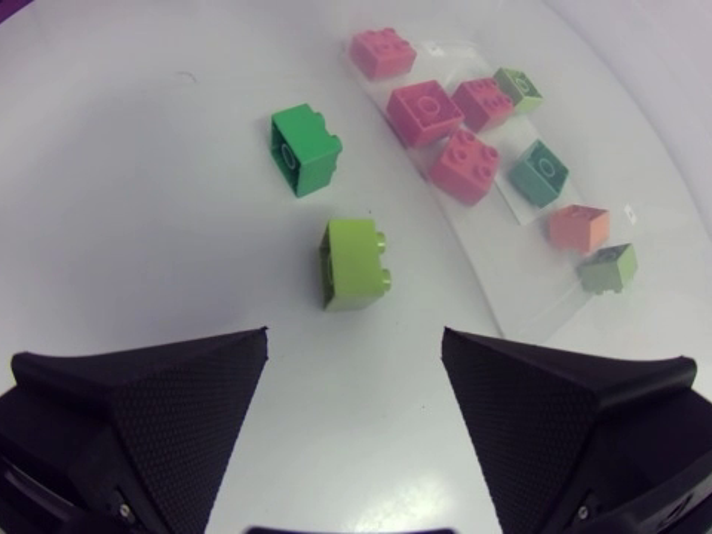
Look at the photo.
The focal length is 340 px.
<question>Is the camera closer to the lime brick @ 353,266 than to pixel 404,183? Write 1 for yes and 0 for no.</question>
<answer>1</answer>
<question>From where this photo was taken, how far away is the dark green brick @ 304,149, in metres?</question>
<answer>Somewhere near 0.137 m.</answer>
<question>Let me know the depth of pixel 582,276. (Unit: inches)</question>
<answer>Pixel 582,276 sits about 4.1 in away.</answer>
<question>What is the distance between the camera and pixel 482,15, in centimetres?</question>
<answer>Pixel 482,15 sits about 8.8 cm away.</answer>
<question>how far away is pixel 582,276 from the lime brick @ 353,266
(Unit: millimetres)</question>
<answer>approx 87 mm</answer>
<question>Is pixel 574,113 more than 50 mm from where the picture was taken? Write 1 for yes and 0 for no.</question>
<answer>1</answer>
